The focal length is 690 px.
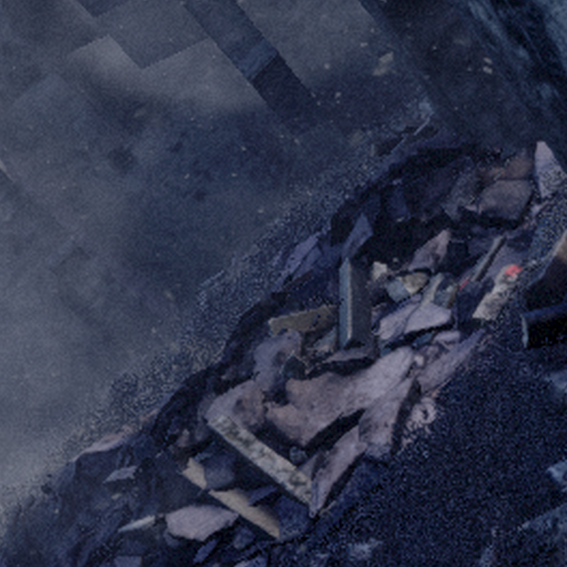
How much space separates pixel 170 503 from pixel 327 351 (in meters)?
1.94

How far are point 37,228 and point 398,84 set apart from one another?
21.5 ft

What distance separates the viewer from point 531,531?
2.90 m

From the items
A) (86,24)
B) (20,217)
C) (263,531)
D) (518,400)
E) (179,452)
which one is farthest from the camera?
(86,24)

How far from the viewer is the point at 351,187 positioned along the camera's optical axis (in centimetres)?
982

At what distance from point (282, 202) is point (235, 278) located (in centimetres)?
241

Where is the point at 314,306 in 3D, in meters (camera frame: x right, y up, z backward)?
(0.36, -0.28, -7.24)

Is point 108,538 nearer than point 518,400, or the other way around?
point 518,400

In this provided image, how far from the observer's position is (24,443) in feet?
46.2

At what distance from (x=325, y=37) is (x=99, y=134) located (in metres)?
4.12

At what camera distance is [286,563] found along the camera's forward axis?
4457mm

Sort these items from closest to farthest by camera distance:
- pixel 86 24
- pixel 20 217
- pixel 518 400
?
pixel 518 400, pixel 20 217, pixel 86 24

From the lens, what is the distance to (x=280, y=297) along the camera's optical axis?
292 inches

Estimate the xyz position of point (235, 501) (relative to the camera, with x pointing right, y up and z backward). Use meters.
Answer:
(-0.37, -1.72, -5.27)

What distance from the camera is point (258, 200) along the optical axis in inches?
527

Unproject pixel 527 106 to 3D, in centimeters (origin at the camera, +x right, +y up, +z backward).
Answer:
(129, 90, -370)

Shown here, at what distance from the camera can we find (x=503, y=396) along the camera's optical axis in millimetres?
3618

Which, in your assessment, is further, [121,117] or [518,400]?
[121,117]

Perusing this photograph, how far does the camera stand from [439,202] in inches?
274

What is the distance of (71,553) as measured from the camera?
21.8ft

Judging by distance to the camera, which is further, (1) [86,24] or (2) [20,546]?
(1) [86,24]

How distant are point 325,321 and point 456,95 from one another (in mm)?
2459

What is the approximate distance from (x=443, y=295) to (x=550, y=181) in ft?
4.18
